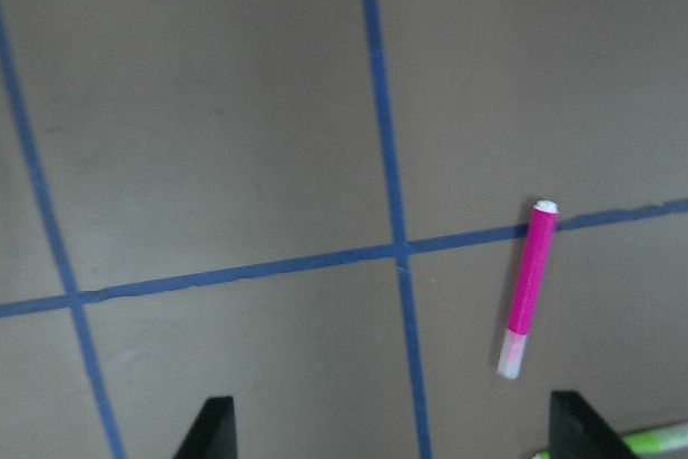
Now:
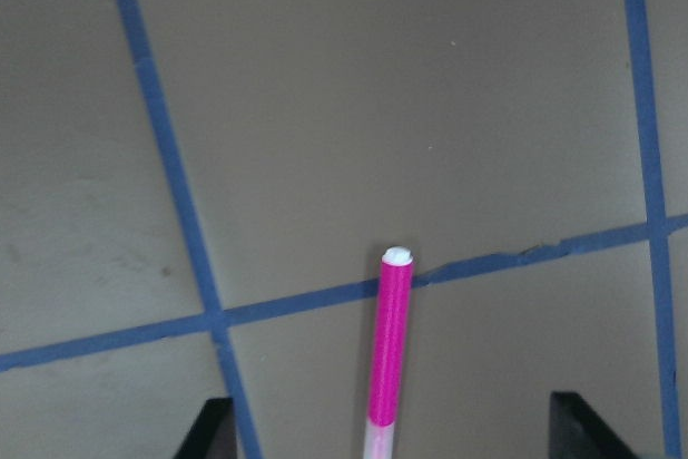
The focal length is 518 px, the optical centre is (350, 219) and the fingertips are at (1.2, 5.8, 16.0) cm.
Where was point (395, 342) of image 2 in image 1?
[538, 271]
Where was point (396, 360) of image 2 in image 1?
[537, 285]
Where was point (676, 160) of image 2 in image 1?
out of view
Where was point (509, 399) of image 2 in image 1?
[614, 323]
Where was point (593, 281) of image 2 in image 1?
[685, 235]
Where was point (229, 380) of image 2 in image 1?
[404, 296]
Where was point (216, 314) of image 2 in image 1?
[401, 245]
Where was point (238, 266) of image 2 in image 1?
[424, 210]
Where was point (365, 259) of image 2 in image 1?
[519, 208]
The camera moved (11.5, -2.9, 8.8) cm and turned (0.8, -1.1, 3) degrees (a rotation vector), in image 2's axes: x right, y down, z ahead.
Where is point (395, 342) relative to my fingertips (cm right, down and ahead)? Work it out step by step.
Match in image 1: (538, 271)
Lens distortion: small
With the camera's turn undone = (538, 271) rotated by (-0.8, 1.1, -3) degrees = (552, 268)
Parallax in x = 552 - 395 = 157 px
Pixels from centre = 552 - 350 = 202 px
Depth = (focal length * move right - pixels from centre * move ahead) / parallax = (518 * 11.5 - 202 * 8.8) / 157 = (5957 - 1777.6) / 157 = 4179.4 / 157 = 26.6 cm
Right of the camera = (x - centre x) * depth / focal length = (395 - 350) * 26.6 / 518 = 2.3 cm
Down from the camera = (y - centre y) * depth / focal length = (342 - 219) * 26.6 / 518 = 6.3 cm
From the fingertips = (right, down, depth) - fingertips = (2.3, 6.3, 26.6) - (1.2, 5.8, 16.0) = (1.1, 0.5, 10.6) cm
Is that point where the fingertips would close? no
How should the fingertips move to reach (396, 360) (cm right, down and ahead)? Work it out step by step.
Match in image 1: (537, 285)
Lens distortion: small
With the camera's turn undone = (537, 285) rotated by (-0.8, 1.1, -3) degrees = (552, 283)
Parallax in x = 552 - 396 = 156 px
Pixels from centre = 552 - 350 = 202 px
Depth = (focal length * move right - pixels from centre * move ahead) / parallax = (518 * 11.5 - 202 * 8.8) / 156 = (5957 - 1777.6) / 156 = 4179.4 / 156 = 26.8 cm
Right of the camera = (x - centre x) * depth / focal length = (396 - 350) * 26.8 / 518 = 2.4 cm
Down from the camera = (y - centre y) * depth / focal length = (360 - 219) * 26.8 / 518 = 7.3 cm
From the fingertips = (right, down, depth) - fingertips = (2.4, 7.3, 26.8) - (1.2, 5.8, 16.0) = (1.2, 1.5, 10.8) cm
Is that point where the fingertips would close? no
